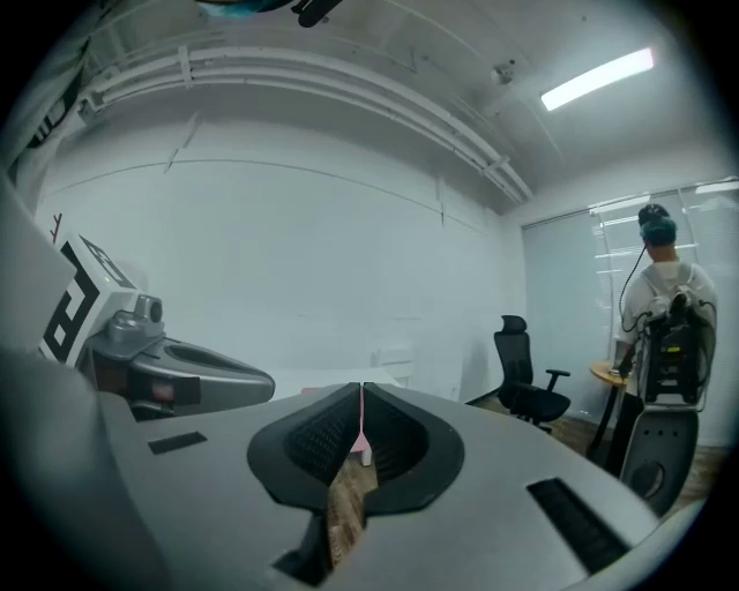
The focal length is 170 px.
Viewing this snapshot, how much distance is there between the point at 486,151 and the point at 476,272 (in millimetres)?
1190

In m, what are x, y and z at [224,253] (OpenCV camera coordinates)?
(-0.853, -0.245, 0.838)

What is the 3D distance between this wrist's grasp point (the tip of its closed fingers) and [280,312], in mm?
1010

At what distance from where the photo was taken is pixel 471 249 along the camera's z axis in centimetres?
165.6

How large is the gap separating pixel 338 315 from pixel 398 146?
64.44 inches

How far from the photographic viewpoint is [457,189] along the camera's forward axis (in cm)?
161.9

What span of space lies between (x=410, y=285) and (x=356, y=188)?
84.6 centimetres

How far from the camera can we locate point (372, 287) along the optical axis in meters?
1.21

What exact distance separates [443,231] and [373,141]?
40.88 inches

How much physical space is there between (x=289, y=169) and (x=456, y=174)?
1.75 metres

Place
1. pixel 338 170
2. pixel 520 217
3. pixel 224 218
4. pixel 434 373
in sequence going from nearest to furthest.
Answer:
pixel 224 218 → pixel 338 170 → pixel 434 373 → pixel 520 217

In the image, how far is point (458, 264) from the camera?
1567 millimetres

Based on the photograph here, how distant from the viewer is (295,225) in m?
1.01

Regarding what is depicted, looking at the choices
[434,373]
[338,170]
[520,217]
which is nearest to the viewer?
[338,170]

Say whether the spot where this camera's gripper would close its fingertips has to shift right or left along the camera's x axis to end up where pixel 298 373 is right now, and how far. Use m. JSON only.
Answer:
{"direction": "left", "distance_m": 0.360}

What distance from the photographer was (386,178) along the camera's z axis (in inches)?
50.31

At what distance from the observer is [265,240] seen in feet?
3.08

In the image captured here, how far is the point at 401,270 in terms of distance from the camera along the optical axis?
1.30m

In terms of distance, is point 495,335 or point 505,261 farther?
point 505,261

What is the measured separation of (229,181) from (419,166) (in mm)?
1597

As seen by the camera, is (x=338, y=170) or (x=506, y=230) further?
(x=506, y=230)

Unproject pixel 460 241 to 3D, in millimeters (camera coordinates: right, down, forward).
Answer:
(906, -531, 1587)

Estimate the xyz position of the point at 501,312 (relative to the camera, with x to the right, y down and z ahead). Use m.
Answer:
(1.664, 0.219, 1.880)

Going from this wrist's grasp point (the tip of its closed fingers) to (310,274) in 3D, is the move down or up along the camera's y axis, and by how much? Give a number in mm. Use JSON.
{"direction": "up", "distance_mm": 182}

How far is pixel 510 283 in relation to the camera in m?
1.87

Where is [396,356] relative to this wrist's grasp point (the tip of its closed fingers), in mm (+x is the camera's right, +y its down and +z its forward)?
(204, 391, 1106)

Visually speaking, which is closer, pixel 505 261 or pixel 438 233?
pixel 438 233
